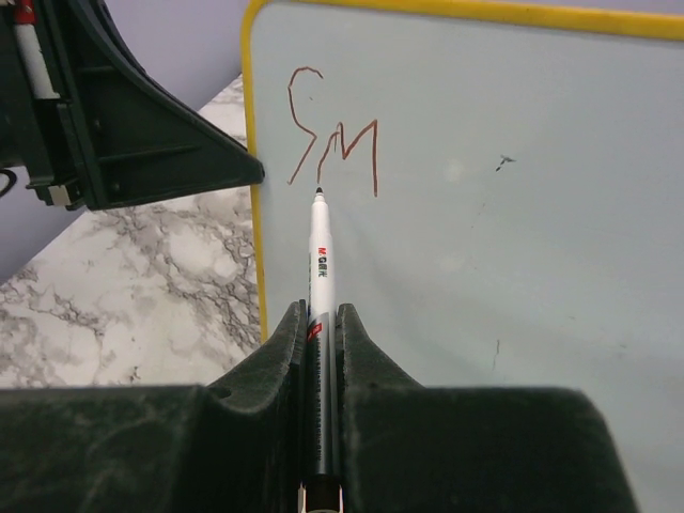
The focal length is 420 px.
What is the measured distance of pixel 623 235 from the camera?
13.9cm

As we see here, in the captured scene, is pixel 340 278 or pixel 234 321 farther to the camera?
pixel 234 321

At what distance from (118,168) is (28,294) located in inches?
15.25

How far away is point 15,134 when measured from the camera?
0.177 meters

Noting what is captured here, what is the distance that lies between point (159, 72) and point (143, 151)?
50.4 centimetres

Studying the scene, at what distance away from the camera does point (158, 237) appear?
0.496 metres

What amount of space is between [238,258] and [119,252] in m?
0.158

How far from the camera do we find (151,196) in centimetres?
21.2

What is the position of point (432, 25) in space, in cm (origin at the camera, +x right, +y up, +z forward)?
(3.1, 8.4, 14.8)

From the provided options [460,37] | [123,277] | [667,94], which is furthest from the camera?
[123,277]

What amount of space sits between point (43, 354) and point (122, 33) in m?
0.423

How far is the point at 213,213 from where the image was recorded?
1.651ft

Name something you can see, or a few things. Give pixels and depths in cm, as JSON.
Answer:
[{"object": "letters", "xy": [332, 140], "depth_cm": 19.7}, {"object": "white marker", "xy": [322, 251], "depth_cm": 16.2}]

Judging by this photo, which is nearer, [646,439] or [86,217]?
[646,439]

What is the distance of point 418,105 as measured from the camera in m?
0.164

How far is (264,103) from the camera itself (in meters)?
0.212

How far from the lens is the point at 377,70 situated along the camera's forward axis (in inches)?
6.63

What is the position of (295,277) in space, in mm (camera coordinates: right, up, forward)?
(-30, -11, 255)
